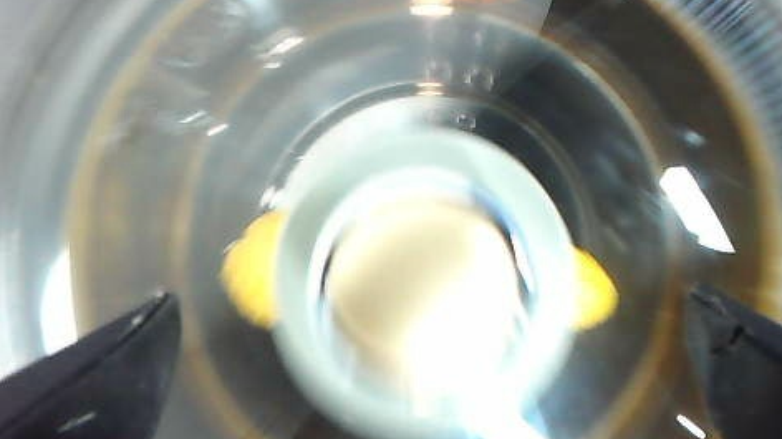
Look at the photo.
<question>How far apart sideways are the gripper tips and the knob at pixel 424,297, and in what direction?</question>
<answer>Roughly 0.2 cm left for the knob at pixel 424,297.</answer>
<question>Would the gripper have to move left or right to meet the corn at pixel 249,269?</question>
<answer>Left, that's it.</answer>
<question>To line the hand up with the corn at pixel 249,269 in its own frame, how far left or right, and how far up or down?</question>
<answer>To center the corn at pixel 249,269 on the tool axis, the gripper moves 6.4 cm left and 5.4 cm down.</answer>
